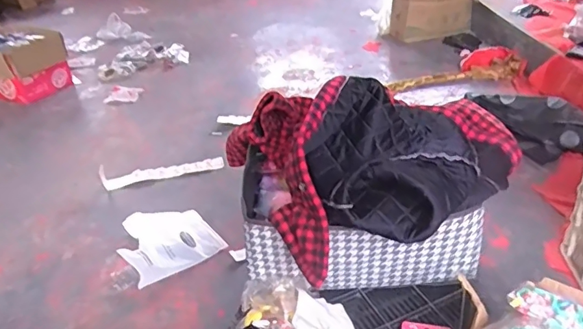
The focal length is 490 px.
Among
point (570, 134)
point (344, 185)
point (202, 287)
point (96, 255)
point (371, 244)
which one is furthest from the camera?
point (570, 134)

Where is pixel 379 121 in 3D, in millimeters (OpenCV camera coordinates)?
(141, -68, 785)

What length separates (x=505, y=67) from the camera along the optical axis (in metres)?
2.113

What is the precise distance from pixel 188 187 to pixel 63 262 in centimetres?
42.0

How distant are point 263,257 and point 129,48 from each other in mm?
2183

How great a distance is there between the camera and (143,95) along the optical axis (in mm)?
2397

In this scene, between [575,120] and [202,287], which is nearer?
[202,287]

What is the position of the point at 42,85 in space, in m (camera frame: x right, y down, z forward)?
(-1.131, -0.358, 2.223)

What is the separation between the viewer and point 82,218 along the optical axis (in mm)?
1479

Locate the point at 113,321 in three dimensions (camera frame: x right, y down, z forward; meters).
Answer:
(-0.412, 0.362, 1.131)

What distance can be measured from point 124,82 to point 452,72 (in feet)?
5.250

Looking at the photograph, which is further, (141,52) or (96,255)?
(141,52)

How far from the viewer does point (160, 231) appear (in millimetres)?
1343

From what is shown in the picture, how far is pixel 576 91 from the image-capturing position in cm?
168.9

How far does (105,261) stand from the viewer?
1323 millimetres

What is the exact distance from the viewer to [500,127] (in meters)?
0.887

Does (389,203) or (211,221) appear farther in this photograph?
(211,221)

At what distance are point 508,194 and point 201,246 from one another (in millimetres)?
892

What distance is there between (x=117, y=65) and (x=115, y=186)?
1230mm

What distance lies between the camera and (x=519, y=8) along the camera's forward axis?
2.303 meters

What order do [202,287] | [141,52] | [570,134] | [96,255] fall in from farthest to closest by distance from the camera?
1. [141,52]
2. [570,134]
3. [96,255]
4. [202,287]

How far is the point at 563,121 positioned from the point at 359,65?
1033 mm

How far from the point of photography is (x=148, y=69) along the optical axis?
2.487 m
